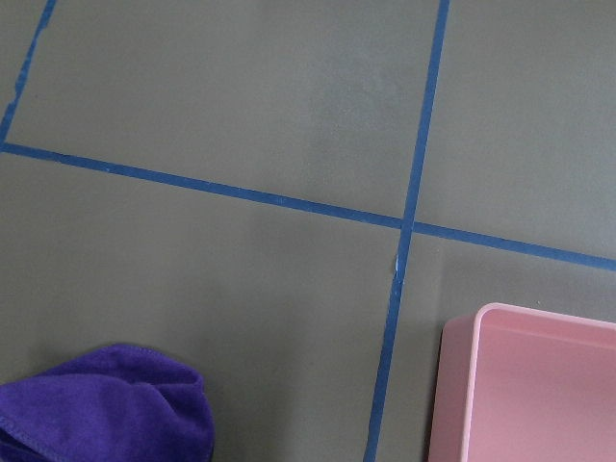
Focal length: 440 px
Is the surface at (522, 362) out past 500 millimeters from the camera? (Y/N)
N
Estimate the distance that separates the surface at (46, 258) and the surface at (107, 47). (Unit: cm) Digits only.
21.9
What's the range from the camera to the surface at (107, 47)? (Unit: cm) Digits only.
45.1
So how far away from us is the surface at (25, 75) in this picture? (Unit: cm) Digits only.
44.6
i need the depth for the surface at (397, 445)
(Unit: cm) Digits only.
37.6
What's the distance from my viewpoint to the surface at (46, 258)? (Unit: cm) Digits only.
40.9
